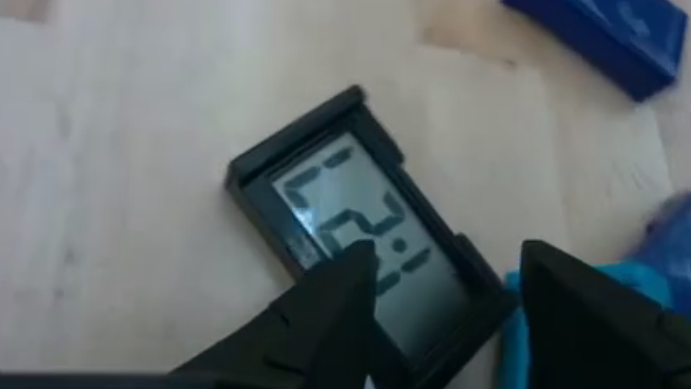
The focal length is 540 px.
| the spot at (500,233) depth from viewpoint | 139 millimeters |
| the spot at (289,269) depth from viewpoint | 118 millimeters |
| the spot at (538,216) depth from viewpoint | 144 millimeters |
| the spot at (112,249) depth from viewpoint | 111 millimeters |
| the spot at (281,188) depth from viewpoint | 117 millimeters |
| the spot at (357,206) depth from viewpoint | 120 millimeters |
